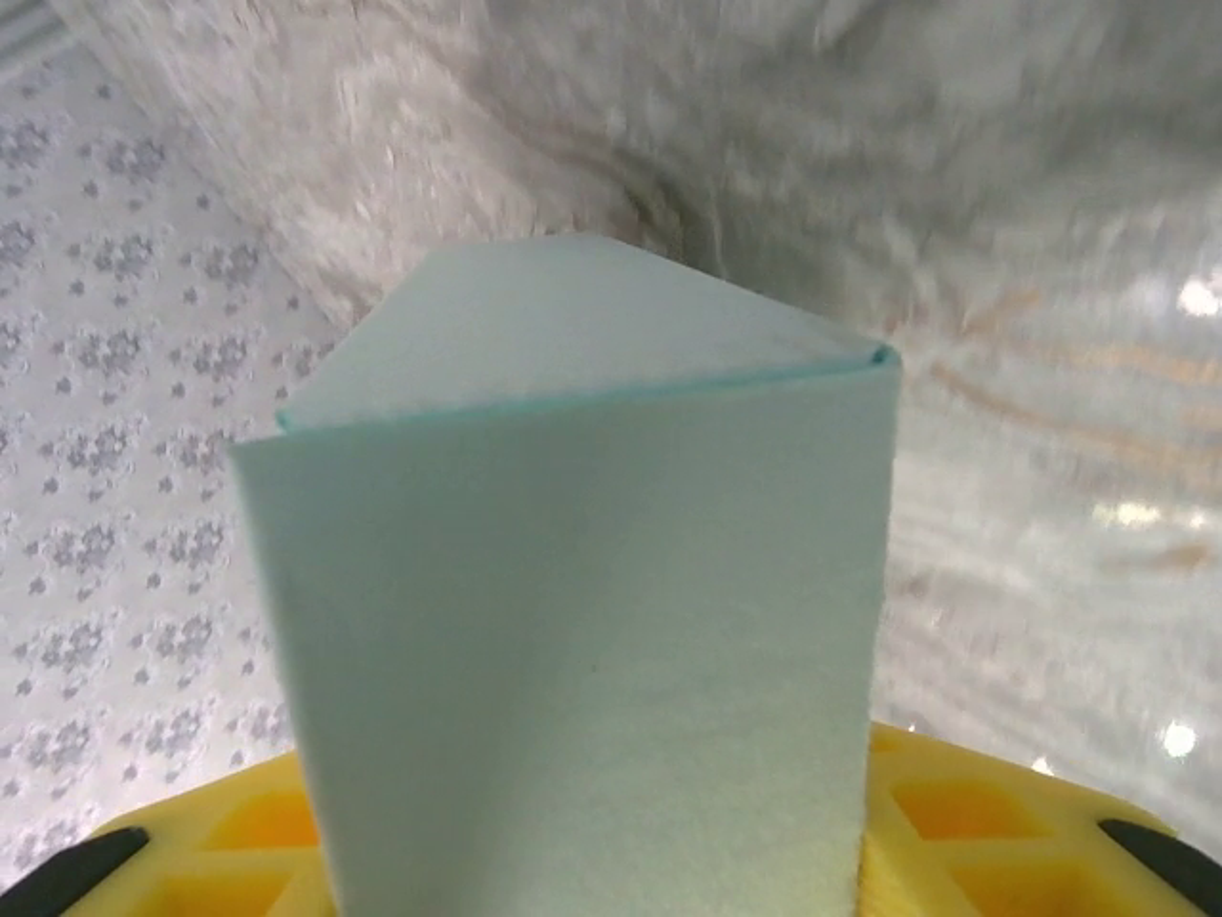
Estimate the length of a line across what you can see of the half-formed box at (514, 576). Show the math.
Physical span ≈ 4.5 cm
Edges: (264, 576), (881, 576)
Span in pixels = 881 - 264 = 617 px
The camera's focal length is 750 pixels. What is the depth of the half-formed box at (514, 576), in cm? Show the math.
Distance from the camera = focal length × physical span / span in pixels = 750 × 4.5 / 617 = 5.5 cm
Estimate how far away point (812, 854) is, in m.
0.06
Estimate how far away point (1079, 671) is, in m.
0.17
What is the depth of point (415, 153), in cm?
24.7
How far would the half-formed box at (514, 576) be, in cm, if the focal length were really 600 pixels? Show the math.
Distance from the camera = focal length × physical span / span in pixels = 600 × 4.5 / 617 = 4.4 cm
